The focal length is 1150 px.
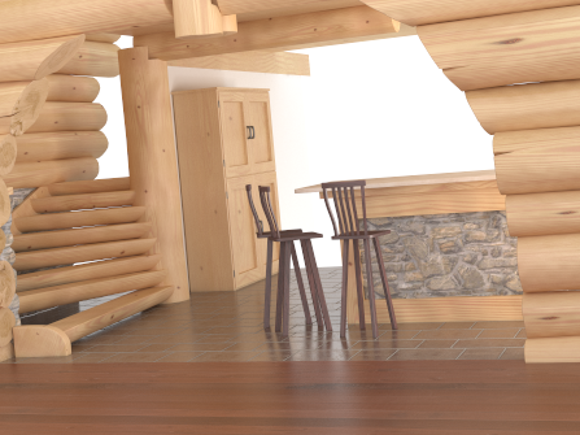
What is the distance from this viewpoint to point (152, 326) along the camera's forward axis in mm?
11330

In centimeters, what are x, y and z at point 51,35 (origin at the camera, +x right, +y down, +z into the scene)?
(-202, -154, 956)

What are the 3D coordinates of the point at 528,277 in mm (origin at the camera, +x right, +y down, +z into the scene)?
(1677, 416, 8354)

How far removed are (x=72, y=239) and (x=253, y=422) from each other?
5.87m

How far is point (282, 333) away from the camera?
10363 mm

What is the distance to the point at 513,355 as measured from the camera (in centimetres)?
863

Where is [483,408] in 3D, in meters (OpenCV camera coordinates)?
(1.15, 1.14, 7.11)

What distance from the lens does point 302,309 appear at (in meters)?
11.7

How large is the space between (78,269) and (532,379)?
18.6 ft

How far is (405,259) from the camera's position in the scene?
1044 cm

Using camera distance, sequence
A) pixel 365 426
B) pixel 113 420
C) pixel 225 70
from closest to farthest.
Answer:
pixel 365 426, pixel 113 420, pixel 225 70

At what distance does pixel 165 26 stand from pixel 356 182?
11.8 feet

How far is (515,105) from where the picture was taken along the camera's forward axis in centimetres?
836

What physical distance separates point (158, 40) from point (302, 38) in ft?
5.47

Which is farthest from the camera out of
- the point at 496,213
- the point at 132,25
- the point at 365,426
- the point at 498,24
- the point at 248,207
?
the point at 248,207

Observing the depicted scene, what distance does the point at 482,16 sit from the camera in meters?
8.45

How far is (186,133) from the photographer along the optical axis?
537 inches

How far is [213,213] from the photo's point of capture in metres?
13.6

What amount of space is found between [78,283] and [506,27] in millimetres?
5486

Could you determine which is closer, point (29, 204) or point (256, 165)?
point (29, 204)

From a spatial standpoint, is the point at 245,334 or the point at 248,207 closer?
the point at 245,334

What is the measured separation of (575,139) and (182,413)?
3295 millimetres
